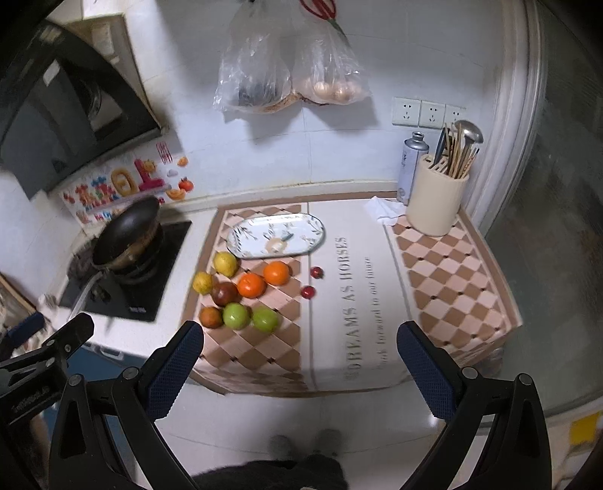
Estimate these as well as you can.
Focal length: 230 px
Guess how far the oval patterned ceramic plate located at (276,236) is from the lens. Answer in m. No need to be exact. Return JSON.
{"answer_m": 0.67}
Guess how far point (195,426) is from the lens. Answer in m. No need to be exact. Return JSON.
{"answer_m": 0.94}
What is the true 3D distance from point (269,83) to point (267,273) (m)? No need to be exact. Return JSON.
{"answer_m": 0.45}
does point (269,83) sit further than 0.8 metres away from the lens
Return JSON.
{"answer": false}
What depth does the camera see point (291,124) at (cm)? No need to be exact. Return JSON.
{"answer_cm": 59}
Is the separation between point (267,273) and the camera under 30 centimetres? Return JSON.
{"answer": false}
